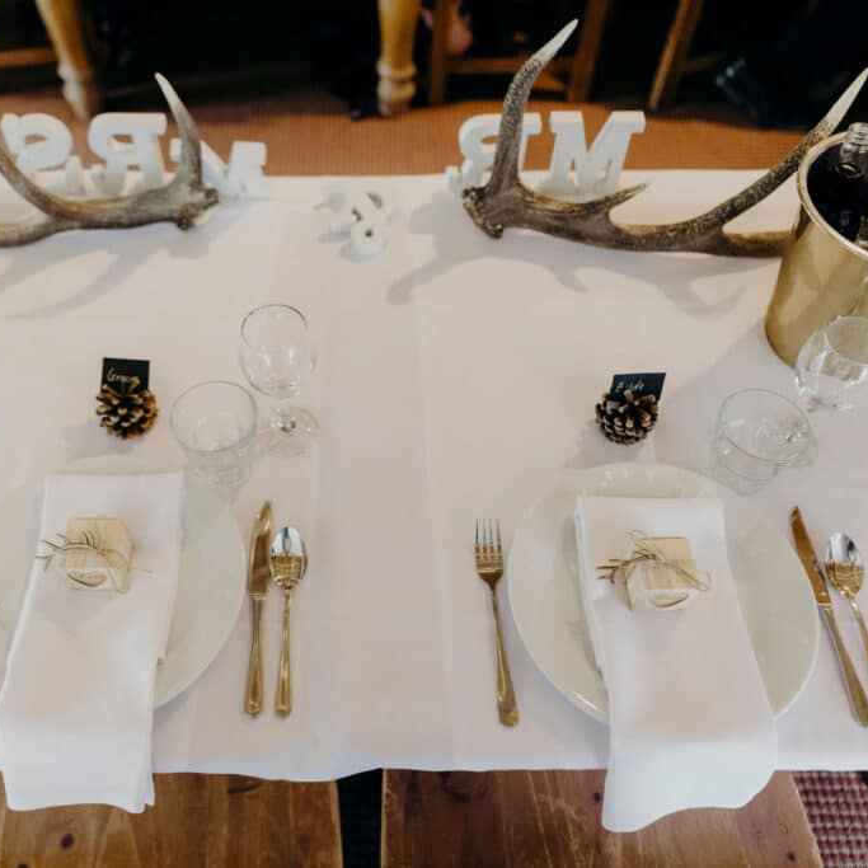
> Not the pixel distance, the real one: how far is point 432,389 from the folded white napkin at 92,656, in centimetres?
The 3D distance between point 432,389 and the folded white napkin at 92,656 comes to 42.7 centimetres.
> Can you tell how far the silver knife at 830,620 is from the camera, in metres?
The silver knife at 830,620 has a depth from the camera of 0.854 metres.
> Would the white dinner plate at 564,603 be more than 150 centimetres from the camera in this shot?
no
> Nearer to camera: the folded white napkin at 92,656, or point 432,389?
Of the folded white napkin at 92,656 and point 432,389, the shallower in depth is the folded white napkin at 92,656.
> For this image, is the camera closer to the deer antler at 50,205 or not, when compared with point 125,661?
no
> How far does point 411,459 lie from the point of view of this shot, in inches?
Point 411,459 appears at a camera distance of 38.0 inches.
